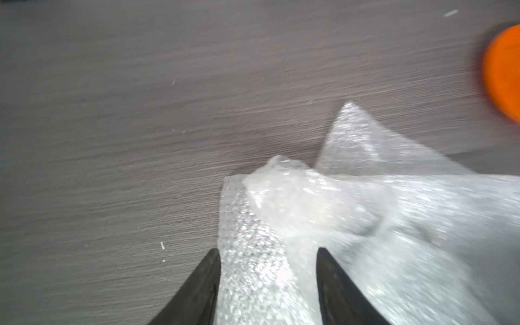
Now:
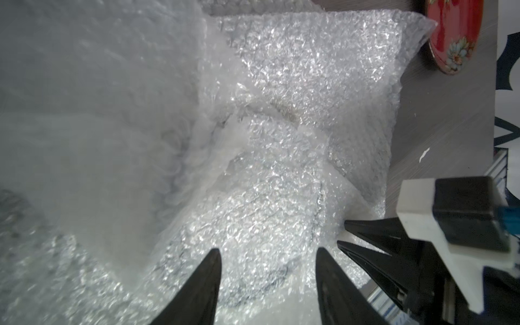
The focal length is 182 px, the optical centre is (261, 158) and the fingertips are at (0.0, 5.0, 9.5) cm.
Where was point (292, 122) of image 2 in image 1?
[431, 243]
